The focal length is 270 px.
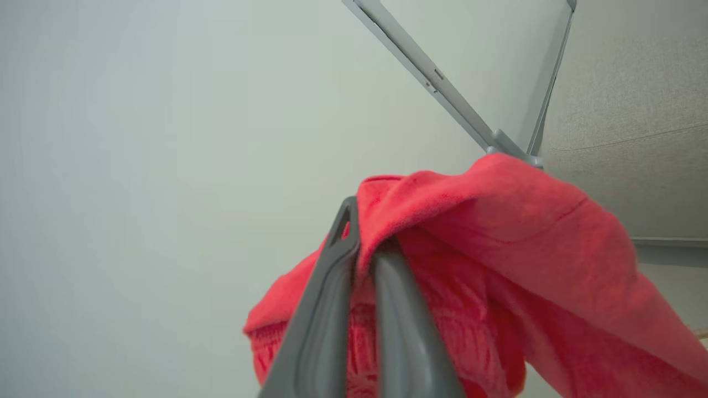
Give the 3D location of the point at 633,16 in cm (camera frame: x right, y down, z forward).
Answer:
(50.3, -31.2, 44.8)

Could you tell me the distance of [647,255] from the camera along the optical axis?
0.53m

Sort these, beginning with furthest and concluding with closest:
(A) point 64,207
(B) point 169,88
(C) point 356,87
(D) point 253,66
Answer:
(C) point 356,87, (D) point 253,66, (B) point 169,88, (A) point 64,207

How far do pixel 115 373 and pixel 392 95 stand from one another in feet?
2.29

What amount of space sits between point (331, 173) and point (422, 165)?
242 mm

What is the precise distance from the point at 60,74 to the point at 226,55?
0.740 feet

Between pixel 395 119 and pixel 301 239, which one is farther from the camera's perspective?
pixel 395 119

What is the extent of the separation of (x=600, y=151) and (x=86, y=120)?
2.490ft

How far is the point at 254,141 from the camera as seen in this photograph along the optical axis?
1.525 feet

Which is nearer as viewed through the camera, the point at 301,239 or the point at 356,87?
the point at 301,239

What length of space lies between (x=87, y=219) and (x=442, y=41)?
0.85 meters

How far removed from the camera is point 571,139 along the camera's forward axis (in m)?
0.45

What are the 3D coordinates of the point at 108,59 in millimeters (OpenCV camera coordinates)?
(-353, -185, 363)

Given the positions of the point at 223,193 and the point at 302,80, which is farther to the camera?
the point at 302,80

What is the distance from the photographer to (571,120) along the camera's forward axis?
0.46m

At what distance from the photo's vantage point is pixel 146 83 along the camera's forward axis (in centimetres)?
38.7

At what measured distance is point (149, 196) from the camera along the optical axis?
37.9cm

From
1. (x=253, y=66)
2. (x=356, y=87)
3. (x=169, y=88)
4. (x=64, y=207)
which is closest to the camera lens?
(x=64, y=207)

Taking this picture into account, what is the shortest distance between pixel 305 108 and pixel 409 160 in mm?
270

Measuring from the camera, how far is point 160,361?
0.37 metres

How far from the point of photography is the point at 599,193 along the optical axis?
43.9cm

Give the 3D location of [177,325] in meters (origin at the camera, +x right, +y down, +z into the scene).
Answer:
(-0.262, 0.202, 0.385)

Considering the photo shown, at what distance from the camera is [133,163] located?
372mm
